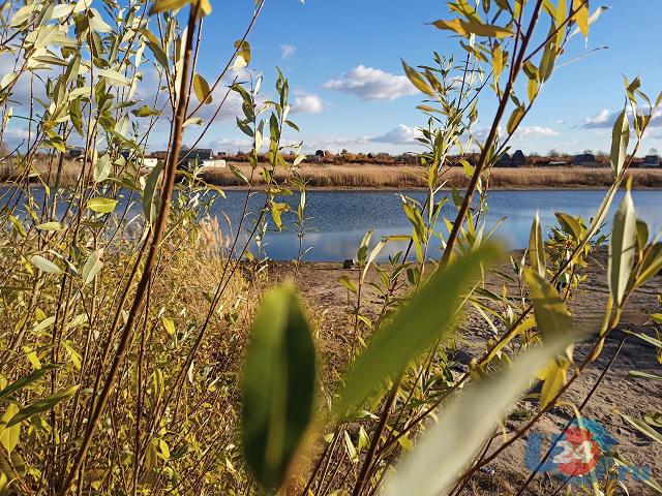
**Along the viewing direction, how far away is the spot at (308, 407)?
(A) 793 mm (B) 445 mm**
B

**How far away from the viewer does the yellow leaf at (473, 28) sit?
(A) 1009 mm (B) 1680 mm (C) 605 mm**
C

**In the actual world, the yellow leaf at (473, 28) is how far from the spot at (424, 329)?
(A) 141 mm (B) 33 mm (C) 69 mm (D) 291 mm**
D

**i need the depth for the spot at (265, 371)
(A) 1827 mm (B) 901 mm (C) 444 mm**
C

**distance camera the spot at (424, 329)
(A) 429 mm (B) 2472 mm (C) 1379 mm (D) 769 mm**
A

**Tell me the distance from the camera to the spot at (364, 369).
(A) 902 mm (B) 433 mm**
B

